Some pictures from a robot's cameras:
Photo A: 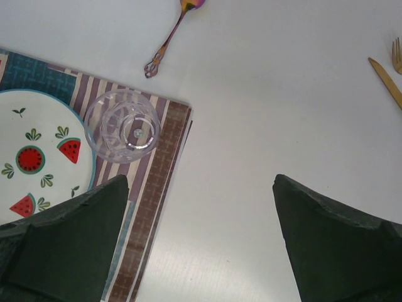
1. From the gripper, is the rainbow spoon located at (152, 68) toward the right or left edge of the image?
left
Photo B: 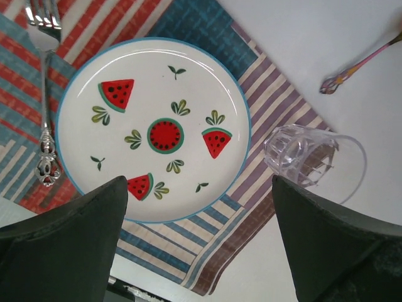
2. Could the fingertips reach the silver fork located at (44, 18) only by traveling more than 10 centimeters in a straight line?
Yes.
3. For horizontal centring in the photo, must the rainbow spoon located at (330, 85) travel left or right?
left
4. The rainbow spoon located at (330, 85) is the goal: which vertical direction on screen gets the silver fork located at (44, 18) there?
down
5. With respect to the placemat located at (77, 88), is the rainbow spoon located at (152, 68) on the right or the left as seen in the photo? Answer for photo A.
right
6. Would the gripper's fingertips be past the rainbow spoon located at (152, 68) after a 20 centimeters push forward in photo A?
No.
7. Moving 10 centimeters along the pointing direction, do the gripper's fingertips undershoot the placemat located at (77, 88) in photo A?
Yes.
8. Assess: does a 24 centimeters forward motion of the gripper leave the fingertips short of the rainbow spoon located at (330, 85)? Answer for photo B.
No.
